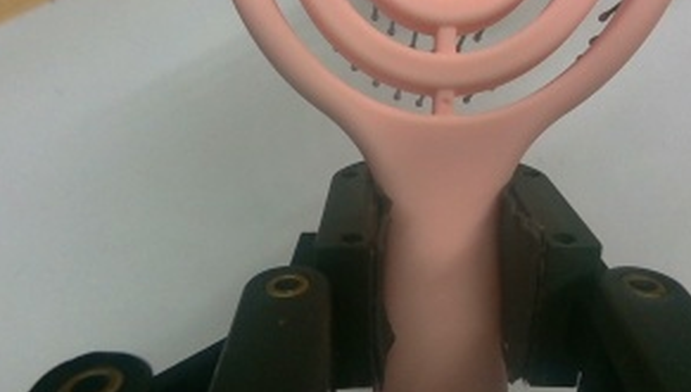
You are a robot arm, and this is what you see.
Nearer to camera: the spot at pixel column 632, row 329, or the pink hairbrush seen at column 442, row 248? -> The spot at pixel column 632, row 329.
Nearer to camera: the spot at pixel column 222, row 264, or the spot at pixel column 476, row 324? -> The spot at pixel column 476, row 324.
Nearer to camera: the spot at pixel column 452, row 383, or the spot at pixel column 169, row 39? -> The spot at pixel column 452, row 383.
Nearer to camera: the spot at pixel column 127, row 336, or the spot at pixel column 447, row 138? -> The spot at pixel column 447, row 138.
